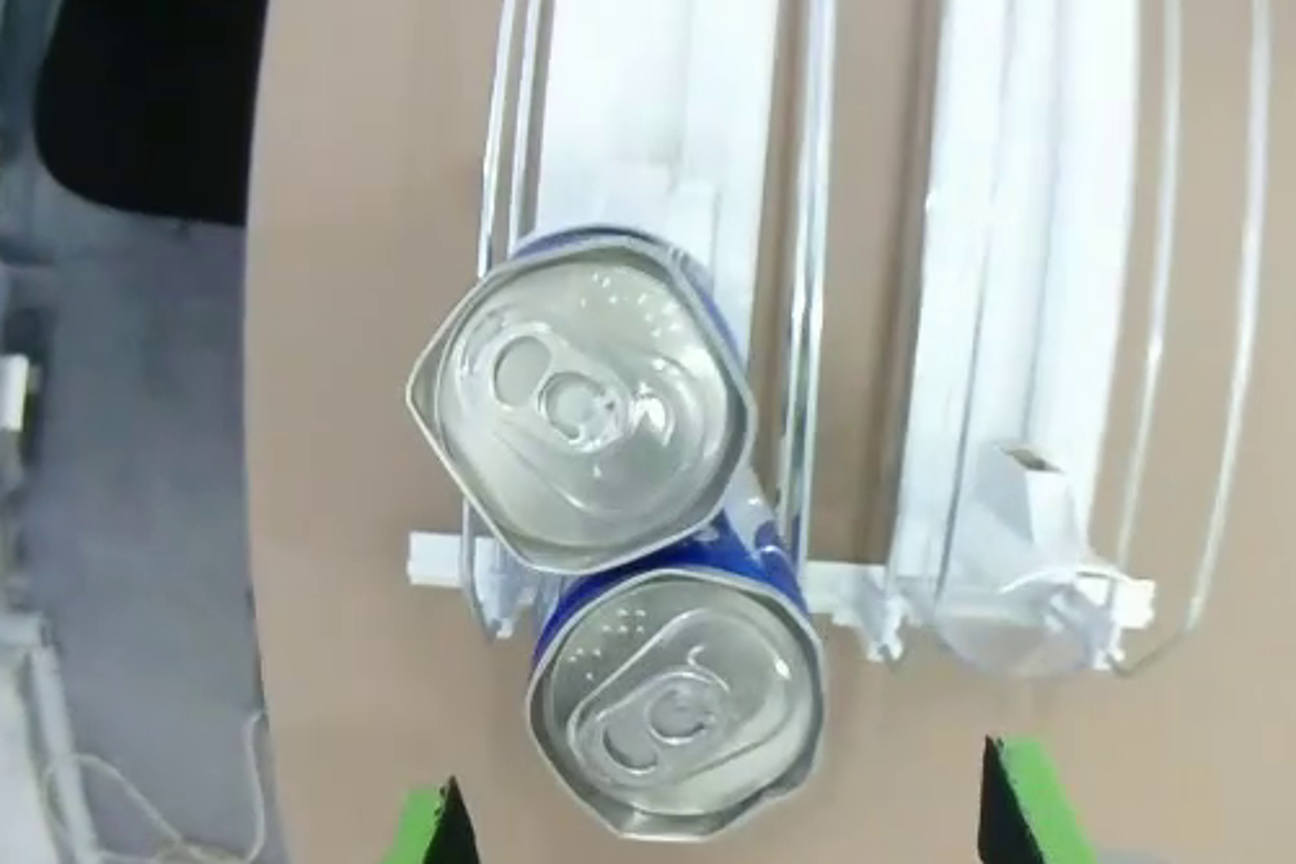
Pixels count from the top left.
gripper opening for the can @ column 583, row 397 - 49 millimeters
